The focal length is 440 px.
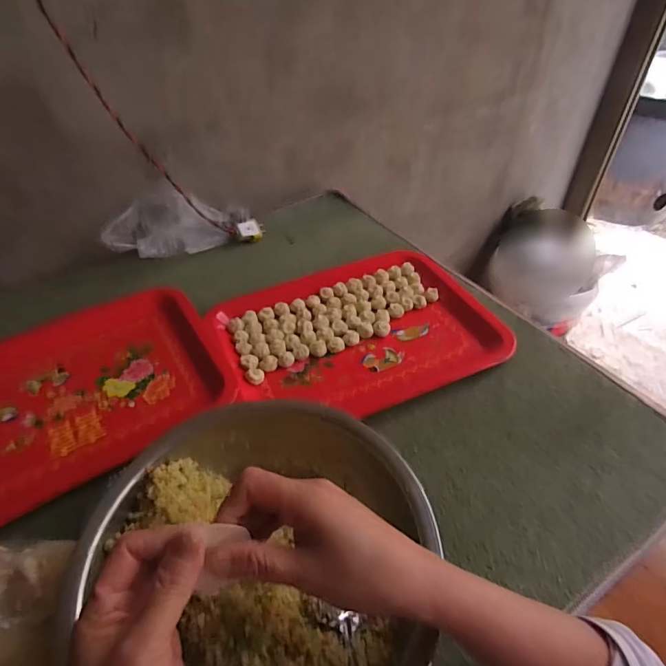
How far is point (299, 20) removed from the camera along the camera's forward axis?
722mm

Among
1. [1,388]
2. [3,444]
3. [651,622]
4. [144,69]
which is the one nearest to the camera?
[651,622]

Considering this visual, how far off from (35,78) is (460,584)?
73.7 cm

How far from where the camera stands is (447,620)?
25.0cm

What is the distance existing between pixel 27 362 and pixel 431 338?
0.55 meters

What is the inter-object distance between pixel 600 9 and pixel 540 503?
1.28 metres

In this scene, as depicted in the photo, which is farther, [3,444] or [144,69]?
[144,69]

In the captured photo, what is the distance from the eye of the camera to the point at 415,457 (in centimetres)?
47.6

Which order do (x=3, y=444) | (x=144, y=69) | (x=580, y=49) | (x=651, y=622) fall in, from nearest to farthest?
1. (x=651, y=622)
2. (x=3, y=444)
3. (x=144, y=69)
4. (x=580, y=49)

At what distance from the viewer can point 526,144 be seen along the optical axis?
4.000 ft

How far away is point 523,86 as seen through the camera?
3.549ft

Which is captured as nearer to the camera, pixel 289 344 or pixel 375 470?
pixel 375 470

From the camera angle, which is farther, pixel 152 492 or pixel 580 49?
pixel 580 49

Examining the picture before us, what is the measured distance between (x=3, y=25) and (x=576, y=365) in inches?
32.41

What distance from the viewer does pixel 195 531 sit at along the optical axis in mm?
244

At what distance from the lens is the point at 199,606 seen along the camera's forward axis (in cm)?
31.0

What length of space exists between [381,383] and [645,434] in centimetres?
29.7

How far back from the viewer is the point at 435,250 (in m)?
1.26

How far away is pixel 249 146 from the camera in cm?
78.5

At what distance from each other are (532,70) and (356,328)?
0.92 meters

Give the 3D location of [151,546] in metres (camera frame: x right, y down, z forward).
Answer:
(-0.102, 0.120, 0.245)

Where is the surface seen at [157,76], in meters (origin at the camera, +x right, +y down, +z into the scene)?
(-0.261, -0.382, 0.647)

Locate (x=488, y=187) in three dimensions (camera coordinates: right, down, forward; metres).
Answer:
(0.444, -0.415, 1.242)
